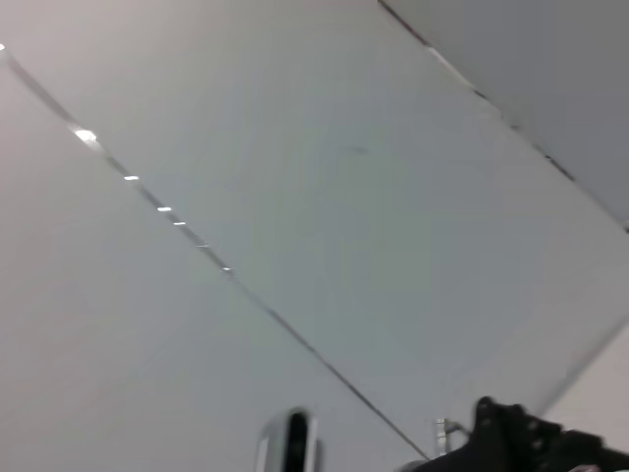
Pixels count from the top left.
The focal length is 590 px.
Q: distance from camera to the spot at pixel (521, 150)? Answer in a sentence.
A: The distance between the lens and the spot at pixel (521, 150) is 803 millimeters.
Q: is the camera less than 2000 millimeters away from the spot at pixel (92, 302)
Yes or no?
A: Yes.
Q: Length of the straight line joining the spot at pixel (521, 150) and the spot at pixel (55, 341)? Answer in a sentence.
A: The actual distance between the spot at pixel (521, 150) and the spot at pixel (55, 341) is close to 657 millimeters.
